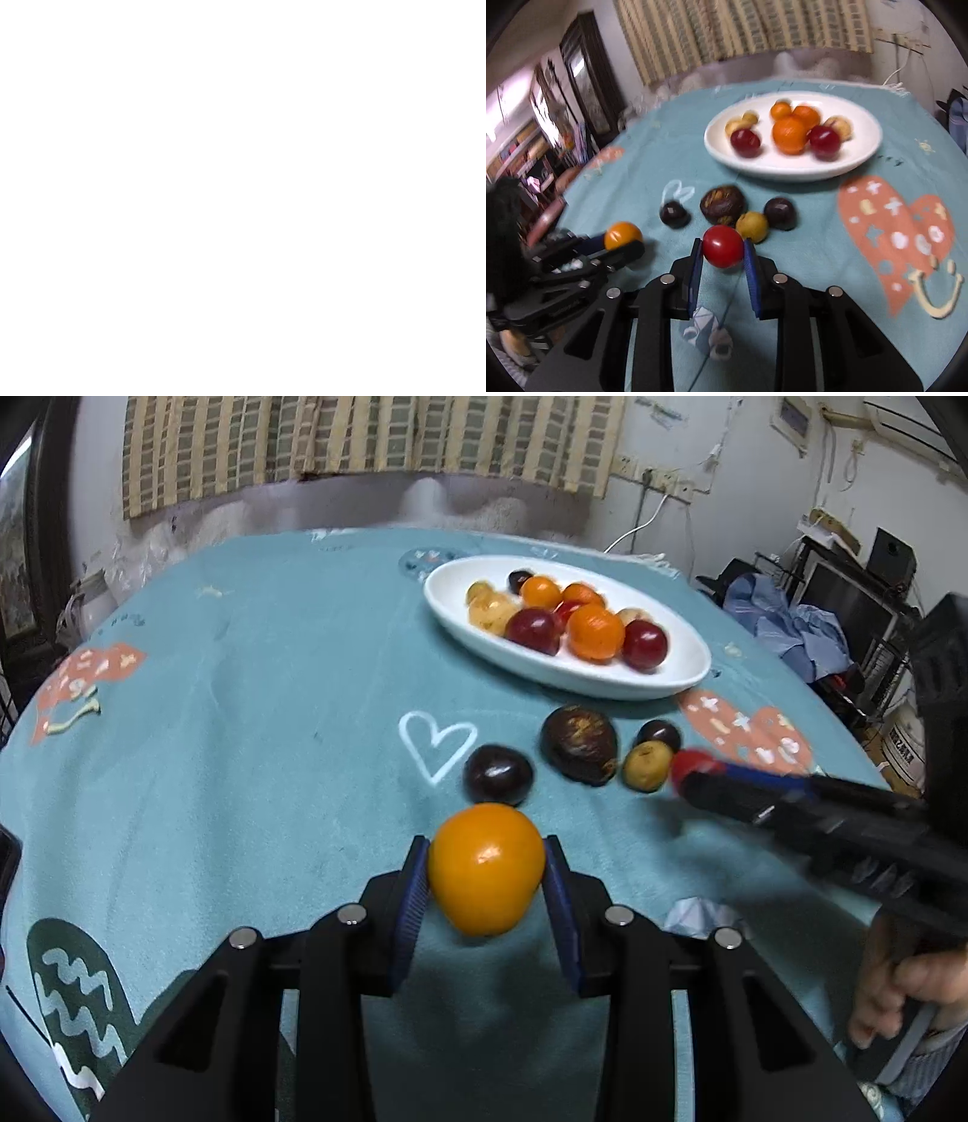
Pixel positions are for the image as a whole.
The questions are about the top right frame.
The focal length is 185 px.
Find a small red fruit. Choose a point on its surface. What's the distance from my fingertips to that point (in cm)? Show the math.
Where the fingertips would meet: at (726, 248), depth ~ 12.9 cm
Small red fruit: at (723, 246), depth ~ 11.7 cm
Ahead = object depth - fingertip depth = 11.7 - 12.9 = -1.2 cm
Right of the fingertips ~ -0.2 cm
Down from the fingertips ~ -0.4 cm
Straight-line distance = sqrt(ahead**2 + right**2 + down**2) = sqrt((-1.2)**2 + (-0.2)**2 + (-0.4)**2) = 1.3 cm
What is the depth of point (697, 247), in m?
0.110
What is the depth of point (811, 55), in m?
0.675
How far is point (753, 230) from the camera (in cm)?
14.1
